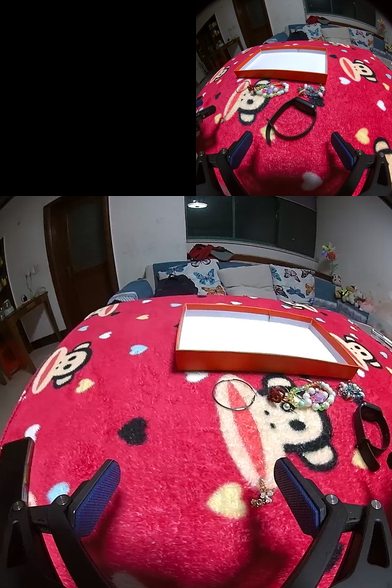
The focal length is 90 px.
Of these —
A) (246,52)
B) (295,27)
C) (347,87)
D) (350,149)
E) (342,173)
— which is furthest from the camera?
(295,27)

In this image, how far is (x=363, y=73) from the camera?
0.231 m

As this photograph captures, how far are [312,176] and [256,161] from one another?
0.294 feet

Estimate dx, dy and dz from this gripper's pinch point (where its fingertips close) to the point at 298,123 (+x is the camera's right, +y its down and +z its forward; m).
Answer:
(0.011, -0.002, 0.025)

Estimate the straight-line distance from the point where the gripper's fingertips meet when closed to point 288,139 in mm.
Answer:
21

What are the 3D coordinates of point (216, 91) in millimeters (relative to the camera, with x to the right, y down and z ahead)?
(-302, -33, 267)

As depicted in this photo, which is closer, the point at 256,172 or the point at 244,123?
the point at 256,172

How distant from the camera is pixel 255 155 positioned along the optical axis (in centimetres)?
12.0

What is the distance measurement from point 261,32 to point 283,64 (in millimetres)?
2299

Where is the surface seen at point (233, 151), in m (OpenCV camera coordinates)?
(-0.055, 0.048, 0.061)

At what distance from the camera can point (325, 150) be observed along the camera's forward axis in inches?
4.54

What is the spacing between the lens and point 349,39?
125.8 cm

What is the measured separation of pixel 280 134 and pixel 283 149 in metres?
0.025

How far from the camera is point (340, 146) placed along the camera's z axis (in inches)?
3.06

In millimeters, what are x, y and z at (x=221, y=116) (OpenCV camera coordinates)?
(-188, 44, 182)

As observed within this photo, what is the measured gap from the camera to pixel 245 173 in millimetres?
97

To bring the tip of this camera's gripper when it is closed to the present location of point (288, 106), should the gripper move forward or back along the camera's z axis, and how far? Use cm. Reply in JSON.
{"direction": "forward", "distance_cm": 4.9}

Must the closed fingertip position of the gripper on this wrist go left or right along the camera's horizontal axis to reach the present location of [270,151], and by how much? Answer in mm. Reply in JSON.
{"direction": "left", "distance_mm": 33}

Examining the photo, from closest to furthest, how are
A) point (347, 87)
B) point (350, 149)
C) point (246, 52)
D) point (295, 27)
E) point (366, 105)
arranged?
point (350, 149) → point (366, 105) → point (347, 87) → point (246, 52) → point (295, 27)

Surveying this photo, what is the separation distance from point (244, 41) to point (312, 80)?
8.846ft

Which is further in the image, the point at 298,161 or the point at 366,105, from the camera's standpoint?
the point at 366,105

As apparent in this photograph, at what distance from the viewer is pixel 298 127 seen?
0.147 metres

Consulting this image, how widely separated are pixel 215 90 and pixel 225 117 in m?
0.192

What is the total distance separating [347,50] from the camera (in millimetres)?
353

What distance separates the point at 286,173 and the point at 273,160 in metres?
0.029

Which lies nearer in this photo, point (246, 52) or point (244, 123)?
point (244, 123)

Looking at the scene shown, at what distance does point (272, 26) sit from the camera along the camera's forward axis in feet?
5.302
